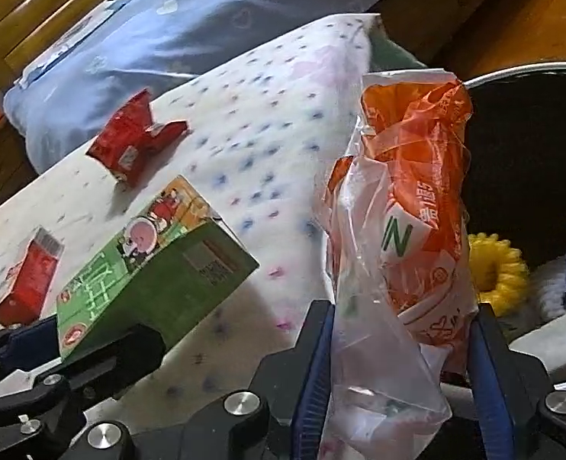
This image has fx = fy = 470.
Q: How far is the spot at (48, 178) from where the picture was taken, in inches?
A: The spot at (48, 178) sits about 23.1 inches away.
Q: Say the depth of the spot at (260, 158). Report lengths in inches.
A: I'd say 11.5 inches.
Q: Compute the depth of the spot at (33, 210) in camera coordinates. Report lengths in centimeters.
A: The camera is 53.7 centimeters from the spot at (33, 210).
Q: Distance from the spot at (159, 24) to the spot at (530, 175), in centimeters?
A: Estimated: 67.0 centimeters.
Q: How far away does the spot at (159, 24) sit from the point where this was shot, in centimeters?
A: I'd estimate 72.9 centimeters.
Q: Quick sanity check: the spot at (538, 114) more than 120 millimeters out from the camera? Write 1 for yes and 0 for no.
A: 1
